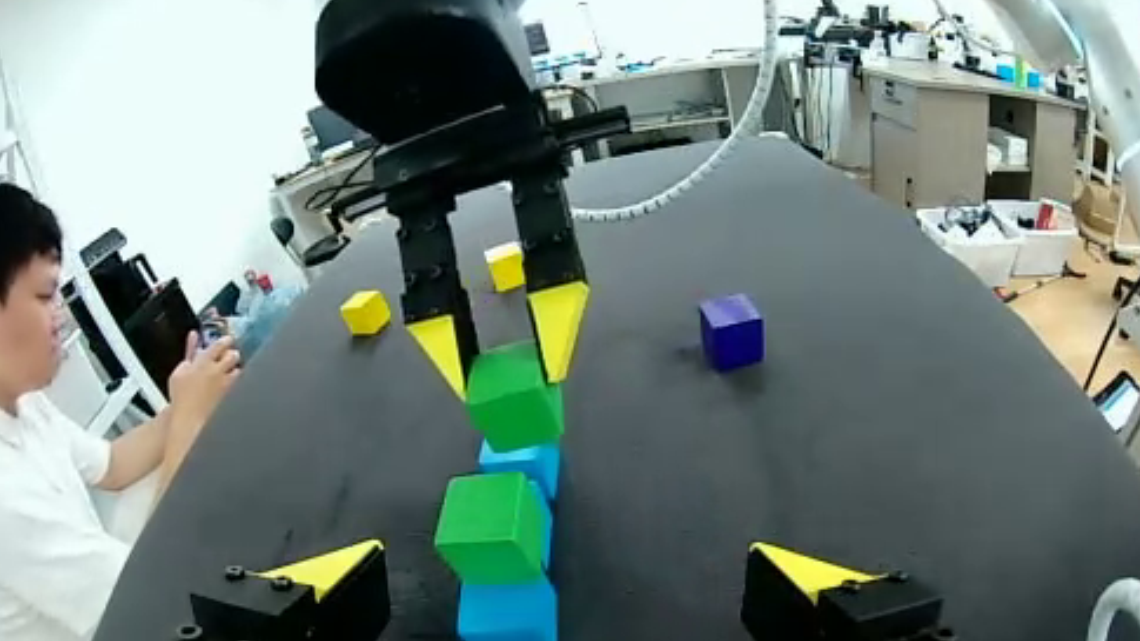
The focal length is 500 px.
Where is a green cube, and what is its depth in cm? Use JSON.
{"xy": [490, 529], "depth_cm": 16.0}
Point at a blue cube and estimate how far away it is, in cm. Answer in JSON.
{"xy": [506, 618], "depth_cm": 16.1}
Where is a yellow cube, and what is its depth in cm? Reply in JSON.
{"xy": [365, 311], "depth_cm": 41.5}
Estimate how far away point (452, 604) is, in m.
0.201
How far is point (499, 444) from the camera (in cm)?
19.8
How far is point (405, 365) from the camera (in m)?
0.372
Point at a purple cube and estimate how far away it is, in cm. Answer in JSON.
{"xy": [732, 318], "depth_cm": 26.6}
